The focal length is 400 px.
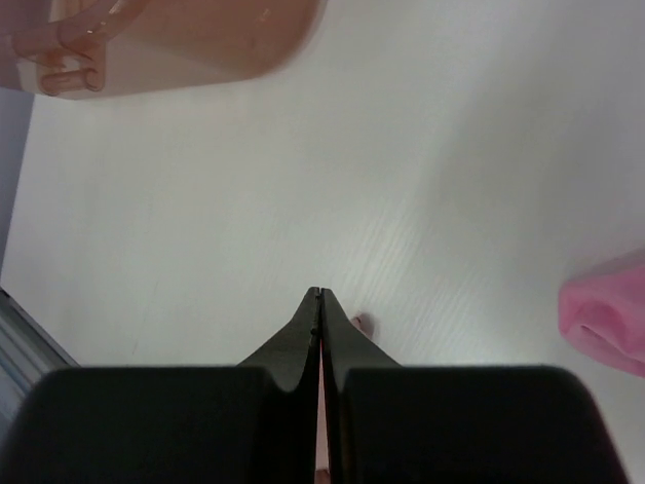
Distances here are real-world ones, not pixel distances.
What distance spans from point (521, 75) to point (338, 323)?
8.65 inches

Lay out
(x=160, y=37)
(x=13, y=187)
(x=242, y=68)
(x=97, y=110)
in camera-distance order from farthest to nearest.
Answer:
(x=13, y=187), (x=97, y=110), (x=242, y=68), (x=160, y=37)

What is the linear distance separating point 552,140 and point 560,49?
0.05 metres

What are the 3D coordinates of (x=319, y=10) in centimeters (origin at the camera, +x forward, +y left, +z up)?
(30.7, 0.2, 17.7)

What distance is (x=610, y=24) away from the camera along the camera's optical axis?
0.736 ft

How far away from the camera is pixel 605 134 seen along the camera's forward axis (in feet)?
0.75

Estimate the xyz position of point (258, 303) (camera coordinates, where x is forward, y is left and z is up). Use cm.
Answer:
(35.1, 5.6, -5.4)

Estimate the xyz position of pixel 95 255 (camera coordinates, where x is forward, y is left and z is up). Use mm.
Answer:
(459, 261, -15)

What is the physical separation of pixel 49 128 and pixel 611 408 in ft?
2.02

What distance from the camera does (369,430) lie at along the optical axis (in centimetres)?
3.2

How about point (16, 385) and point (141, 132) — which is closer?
point (141, 132)

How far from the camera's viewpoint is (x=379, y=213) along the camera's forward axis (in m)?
0.29

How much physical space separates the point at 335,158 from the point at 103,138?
0.948ft

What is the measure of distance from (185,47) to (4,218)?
487mm

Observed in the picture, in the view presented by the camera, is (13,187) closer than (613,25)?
No

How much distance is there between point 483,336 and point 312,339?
8.02 inches

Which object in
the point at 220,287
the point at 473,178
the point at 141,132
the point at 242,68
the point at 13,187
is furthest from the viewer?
the point at 13,187

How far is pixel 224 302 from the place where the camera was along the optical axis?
1.213 ft

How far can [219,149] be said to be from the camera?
36.4 cm

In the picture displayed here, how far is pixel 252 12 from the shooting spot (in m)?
0.25

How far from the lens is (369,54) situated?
11.54 inches

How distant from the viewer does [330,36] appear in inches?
12.09

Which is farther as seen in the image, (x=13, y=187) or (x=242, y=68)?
(x=13, y=187)
